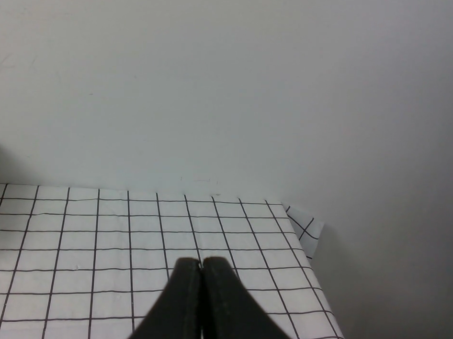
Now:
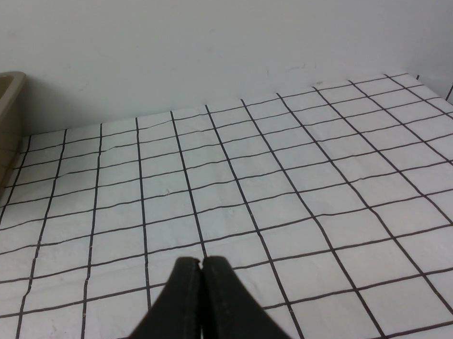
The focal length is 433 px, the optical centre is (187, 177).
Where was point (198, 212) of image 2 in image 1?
[95, 292]
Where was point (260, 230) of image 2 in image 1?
[134, 317]
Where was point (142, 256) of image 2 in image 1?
[43, 321]
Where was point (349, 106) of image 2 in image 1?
[231, 223]
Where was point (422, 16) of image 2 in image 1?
[298, 168]
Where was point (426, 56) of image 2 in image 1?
[297, 195]
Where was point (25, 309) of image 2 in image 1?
out of view
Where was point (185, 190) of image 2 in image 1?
[90, 269]
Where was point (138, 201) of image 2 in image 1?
[51, 270]
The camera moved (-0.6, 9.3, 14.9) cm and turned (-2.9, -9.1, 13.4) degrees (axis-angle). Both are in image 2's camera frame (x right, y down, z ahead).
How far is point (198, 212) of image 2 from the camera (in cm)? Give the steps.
Same point in image 1: (95, 292)
Lens distortion: small
Without the rotation = (95, 292) rotated by (2.9, 9.1, -13.4) degrees = (191, 277)
Parallax in y = 277 - 212 = 65 px
Pixels from centre = 277 - 177 = 100 px
Depth = (focal length * move down - pixels from centre * move ahead) / parallax = (433 * 9.3 - 100 * 14.9) / 65 = (4026.9 - 1490) / 65 = 2536.9 / 65 = 39.0 cm
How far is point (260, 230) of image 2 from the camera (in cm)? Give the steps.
Same point in image 1: (134, 317)
Lens distortion: small
Without the rotation = (134, 317) rotated by (2.9, 9.1, -13.4) degrees = (233, 294)
Parallax in y = 294 - 230 = 64 px
Pixels from centre = 294 - 177 = 117 px
Depth = (focal length * move down - pixels from centre * move ahead) / parallax = (433 * 9.3 - 117 * 14.9) / 64 = (4026.9 - 1743.3) / 64 = 2283.6 / 64 = 35.7 cm
